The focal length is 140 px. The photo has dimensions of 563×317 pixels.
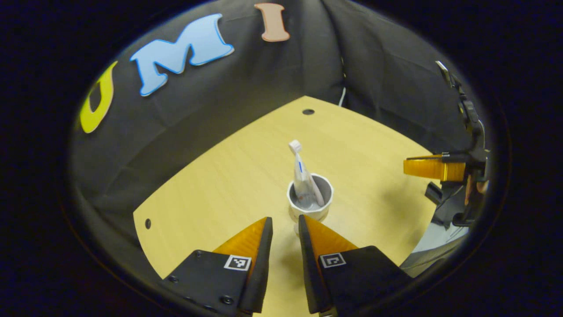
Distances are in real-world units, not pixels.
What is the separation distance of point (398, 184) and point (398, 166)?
72mm

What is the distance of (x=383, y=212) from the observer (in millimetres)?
261

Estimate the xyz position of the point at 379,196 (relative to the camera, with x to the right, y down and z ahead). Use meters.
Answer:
(0.254, 0.104, 0.291)

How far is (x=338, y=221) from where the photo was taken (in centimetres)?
27.7

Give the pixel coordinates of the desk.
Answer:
(246,171)

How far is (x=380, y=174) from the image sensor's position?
328 mm

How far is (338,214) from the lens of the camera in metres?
0.29

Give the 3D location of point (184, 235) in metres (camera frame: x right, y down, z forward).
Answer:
(-0.290, 0.254, 0.292)

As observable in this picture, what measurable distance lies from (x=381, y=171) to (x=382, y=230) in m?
0.19

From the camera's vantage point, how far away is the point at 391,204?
0.27m

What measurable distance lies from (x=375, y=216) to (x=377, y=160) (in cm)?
19.2

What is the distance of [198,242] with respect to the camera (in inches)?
10.85

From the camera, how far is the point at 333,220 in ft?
0.92

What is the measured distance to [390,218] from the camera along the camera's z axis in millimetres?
247
